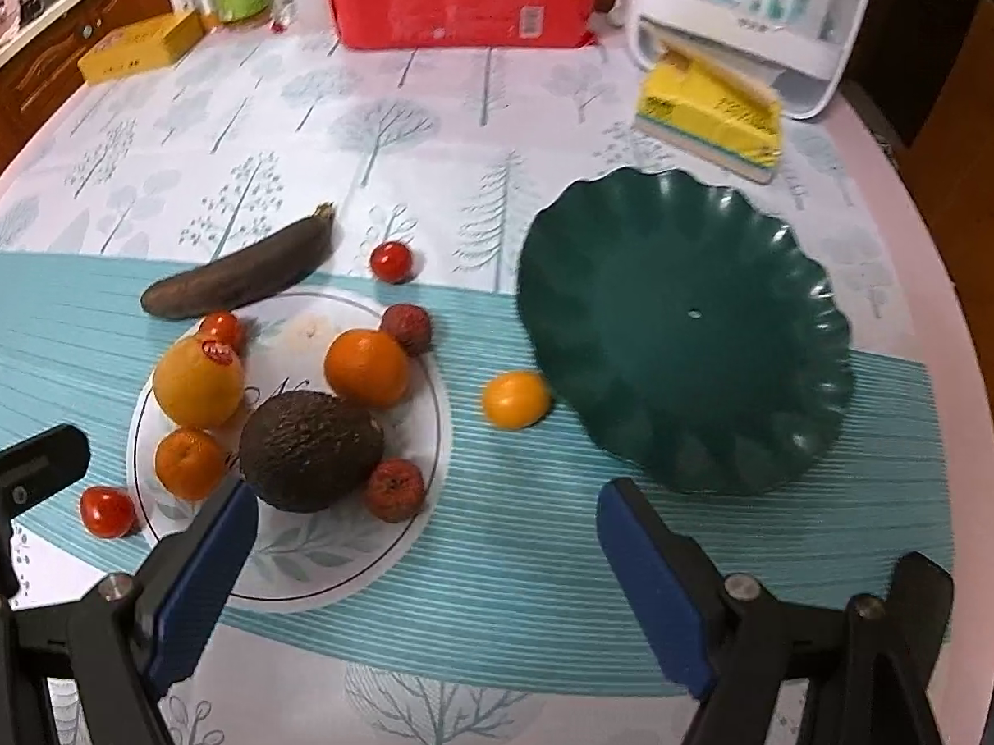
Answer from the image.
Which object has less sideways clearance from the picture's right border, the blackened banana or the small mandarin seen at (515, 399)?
The small mandarin

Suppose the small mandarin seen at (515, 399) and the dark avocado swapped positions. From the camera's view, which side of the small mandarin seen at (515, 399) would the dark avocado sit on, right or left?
Right

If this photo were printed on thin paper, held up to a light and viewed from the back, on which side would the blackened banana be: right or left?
Right

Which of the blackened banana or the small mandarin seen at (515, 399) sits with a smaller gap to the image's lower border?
The small mandarin

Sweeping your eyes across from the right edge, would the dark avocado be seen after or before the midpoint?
After

